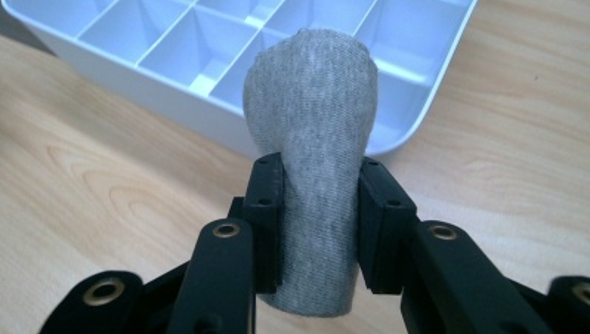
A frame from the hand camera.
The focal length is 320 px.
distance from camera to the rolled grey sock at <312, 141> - 8.7 centimetres
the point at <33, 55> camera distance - 31.1 centimetres
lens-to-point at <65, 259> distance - 22.1 centimetres
